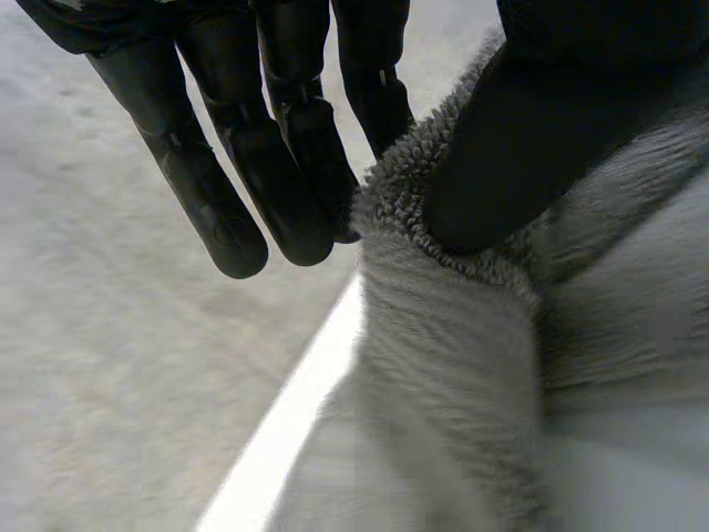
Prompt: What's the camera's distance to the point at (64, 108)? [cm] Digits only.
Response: 46.5

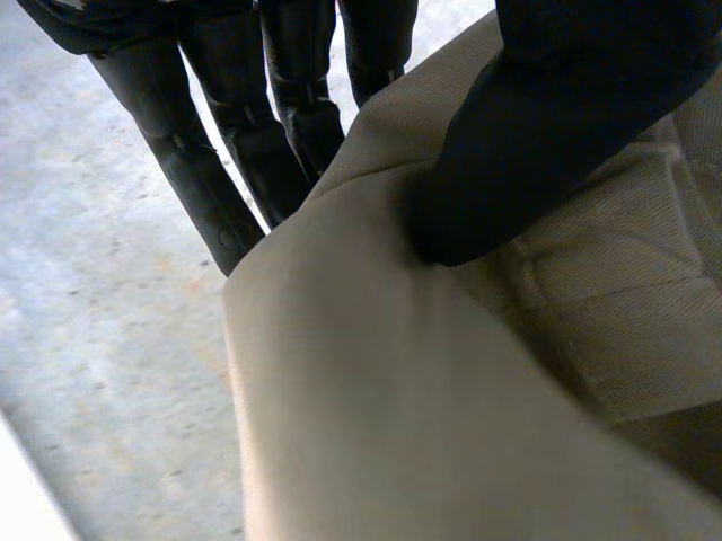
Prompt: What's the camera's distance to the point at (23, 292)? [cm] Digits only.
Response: 60.4

